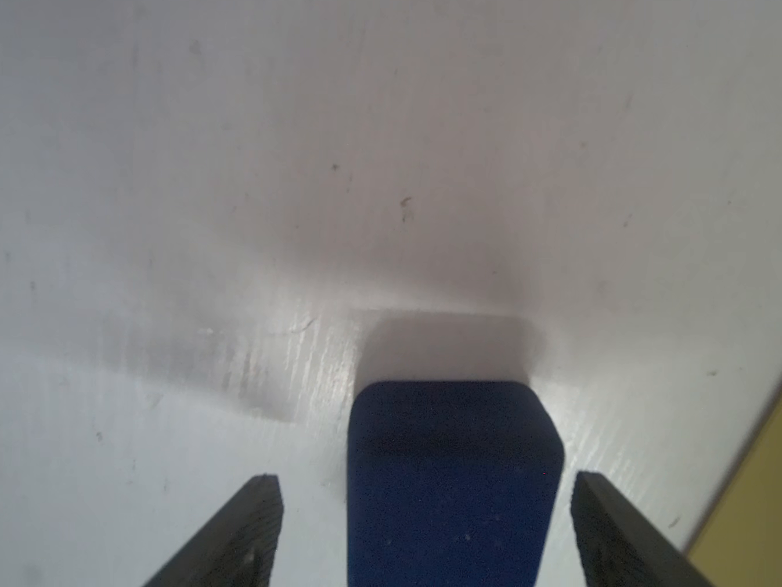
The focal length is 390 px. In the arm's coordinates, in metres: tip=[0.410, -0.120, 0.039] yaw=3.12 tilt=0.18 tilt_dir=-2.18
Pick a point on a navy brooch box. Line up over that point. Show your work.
Navy brooch box: pixel (450, 469)
Going straight down, the gripper lands at: (409, 485)
Error right in the image ~ 0.009 m
Error up in the image ~ 0.011 m
Image right, in the arm's axes = (cos(yaw), sin(yaw)) = (cos(3.12), sin(3.12)) = (-1.000, 0.022)
Image up, in the arm's axes = (-sin(yaw), cos(yaw)) = (-0.022, -1.000)
Move = error right * image right + error up * image up = 0.009 * (-1.000, 0.022) + 0.011 * (-0.022, -1.000) = (-0.009, -0.011) m
Goal = tip + move = (0.410, -0.120) + (-0.009, -0.011) = (0.401, -0.131) m
Length of the move = sqrt((-0.009)**2 + (-0.011)**2) = 0.014 m
Already lined up (within 0.02 m)? 0.014 < 0.02, so yes
